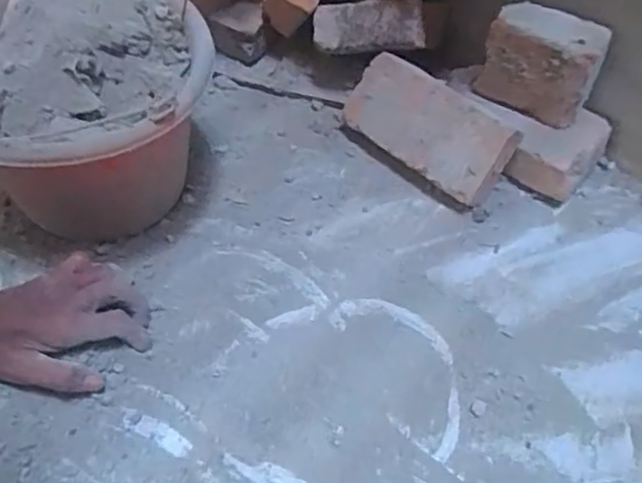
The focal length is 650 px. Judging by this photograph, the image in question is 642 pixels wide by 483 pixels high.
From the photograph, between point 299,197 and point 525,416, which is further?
point 299,197

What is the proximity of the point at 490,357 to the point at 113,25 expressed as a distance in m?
0.427

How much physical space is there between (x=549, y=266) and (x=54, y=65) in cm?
46.6

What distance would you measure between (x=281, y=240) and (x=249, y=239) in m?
0.031

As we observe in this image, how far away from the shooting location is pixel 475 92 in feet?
2.259

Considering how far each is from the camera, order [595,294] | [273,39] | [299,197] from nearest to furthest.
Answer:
1. [595,294]
2. [299,197]
3. [273,39]

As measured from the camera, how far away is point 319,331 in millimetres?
572

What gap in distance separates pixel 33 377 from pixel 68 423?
0.150 feet

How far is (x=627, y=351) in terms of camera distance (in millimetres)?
571

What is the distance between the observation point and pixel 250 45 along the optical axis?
737 mm

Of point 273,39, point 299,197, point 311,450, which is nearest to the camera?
point 311,450

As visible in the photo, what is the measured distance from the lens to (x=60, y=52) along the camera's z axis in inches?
20.37

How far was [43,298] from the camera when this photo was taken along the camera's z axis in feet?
1.693

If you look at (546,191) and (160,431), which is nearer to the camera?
(160,431)

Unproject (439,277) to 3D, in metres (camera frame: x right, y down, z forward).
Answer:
(0.112, 0.034, 0.609)

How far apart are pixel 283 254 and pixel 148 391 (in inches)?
6.92

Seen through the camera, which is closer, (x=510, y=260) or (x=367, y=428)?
(x=367, y=428)

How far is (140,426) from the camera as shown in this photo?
1.694 feet

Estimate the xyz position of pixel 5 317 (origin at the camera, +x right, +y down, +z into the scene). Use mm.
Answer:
(-240, 59, 498)

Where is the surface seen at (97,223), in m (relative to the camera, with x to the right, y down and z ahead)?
(-0.212, -0.016, 0.623)

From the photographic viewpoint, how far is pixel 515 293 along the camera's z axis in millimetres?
600

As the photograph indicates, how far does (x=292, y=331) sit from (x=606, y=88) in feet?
1.297

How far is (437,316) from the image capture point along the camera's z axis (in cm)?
58.2
